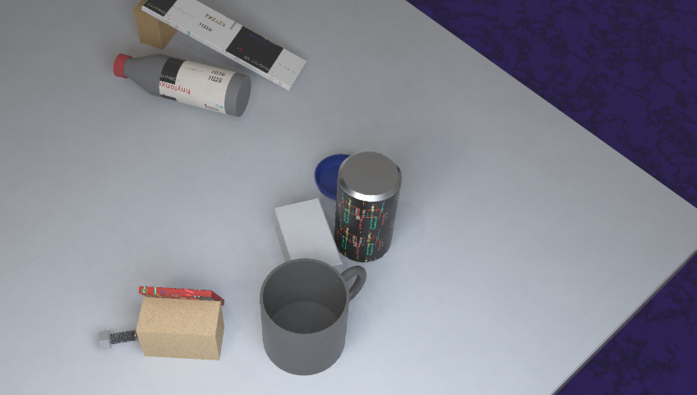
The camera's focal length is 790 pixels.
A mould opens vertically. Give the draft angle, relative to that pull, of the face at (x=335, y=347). 0 degrees
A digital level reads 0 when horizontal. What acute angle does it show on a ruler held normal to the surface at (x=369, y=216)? 0 degrees
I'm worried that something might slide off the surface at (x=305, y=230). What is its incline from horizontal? 0 degrees
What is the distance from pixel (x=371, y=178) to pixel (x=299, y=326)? 175 millimetres
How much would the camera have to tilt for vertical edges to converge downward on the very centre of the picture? 37 degrees
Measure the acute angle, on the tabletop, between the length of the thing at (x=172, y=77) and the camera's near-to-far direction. 77 degrees
